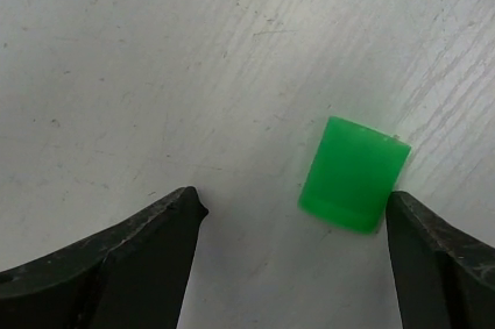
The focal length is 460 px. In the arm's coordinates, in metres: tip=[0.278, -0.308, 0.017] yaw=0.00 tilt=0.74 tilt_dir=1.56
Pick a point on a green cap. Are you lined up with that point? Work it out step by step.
Green cap: at (358, 162)
Going straight down, the gripper lands at: (290, 199)
Error right in the image ≈ 0.021 m
Error up in the image ≈ 0.013 m
Image right, in the arm's axes = (cos(yaw), sin(yaw)) = (cos(0.00), sin(0.00)) = (1.000, 0.000)
Image up, in the arm's axes = (-sin(yaw), cos(yaw)) = (0.000, 1.000)
Move = error right * image right + error up * image up = 0.021 * (1.000, 0.000) + 0.013 * (0.000, 1.000) = (0.021, 0.013) m
New position = tip + move = (0.278, -0.308) + (0.021, 0.013) = (0.299, -0.295) m
Length of the move = sqrt(0.021^2 + 0.013^2) = 0.025 m
Lined up (within 0.02 m)? 0.025 >= 0.02, so no
